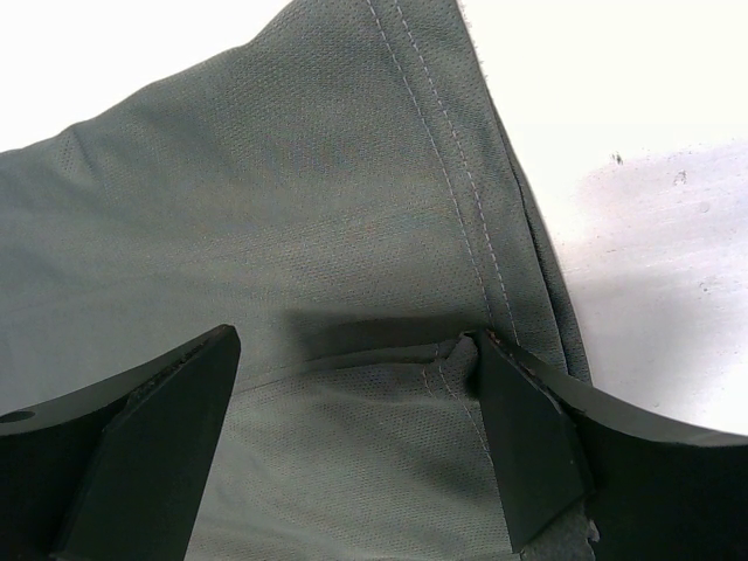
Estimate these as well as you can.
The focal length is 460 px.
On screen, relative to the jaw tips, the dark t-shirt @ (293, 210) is higher.
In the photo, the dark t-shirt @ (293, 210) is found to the left of the gripper.
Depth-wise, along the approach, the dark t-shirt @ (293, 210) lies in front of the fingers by 3.6 cm.
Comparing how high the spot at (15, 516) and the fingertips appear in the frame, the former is lower.
